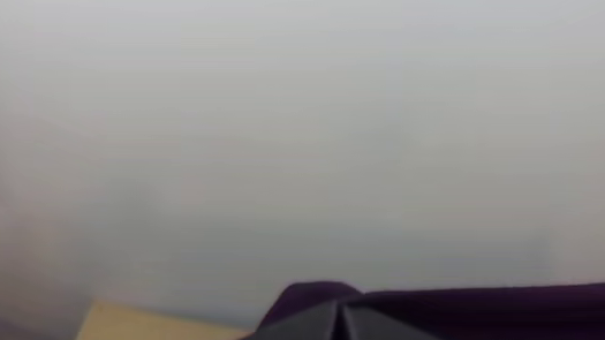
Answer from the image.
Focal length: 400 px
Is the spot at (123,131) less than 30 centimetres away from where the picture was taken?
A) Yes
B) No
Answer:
B) No
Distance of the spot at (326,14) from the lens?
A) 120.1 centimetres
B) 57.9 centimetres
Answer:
B) 57.9 centimetres
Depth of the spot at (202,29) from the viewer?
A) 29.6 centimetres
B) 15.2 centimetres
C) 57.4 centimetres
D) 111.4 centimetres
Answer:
C) 57.4 centimetres
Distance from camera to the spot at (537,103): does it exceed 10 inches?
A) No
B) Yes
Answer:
B) Yes
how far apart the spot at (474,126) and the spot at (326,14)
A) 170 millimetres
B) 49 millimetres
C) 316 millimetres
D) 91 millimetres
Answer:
C) 316 millimetres
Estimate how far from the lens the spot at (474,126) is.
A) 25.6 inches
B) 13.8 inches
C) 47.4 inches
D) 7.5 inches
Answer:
A) 25.6 inches
